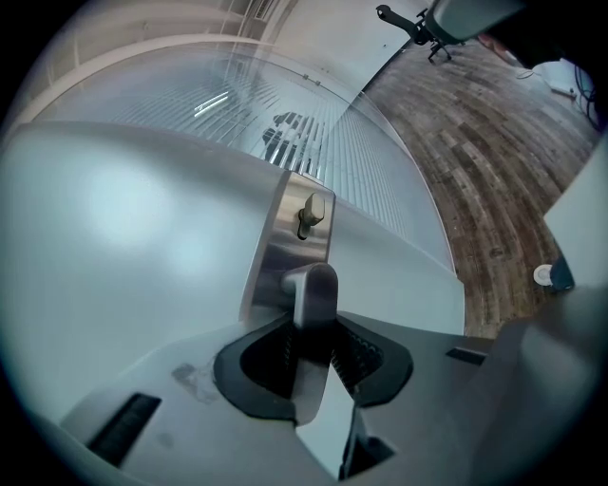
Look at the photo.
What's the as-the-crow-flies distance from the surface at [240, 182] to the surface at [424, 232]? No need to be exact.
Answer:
~701 mm
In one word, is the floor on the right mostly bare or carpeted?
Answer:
Bare
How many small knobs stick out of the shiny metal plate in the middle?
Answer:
There is one small knob on the metal plate.
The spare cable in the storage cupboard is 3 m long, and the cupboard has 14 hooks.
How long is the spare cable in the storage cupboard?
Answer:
The spare cable is 3 m long.
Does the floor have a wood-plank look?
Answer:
Yes, it looks like brown wood planks.
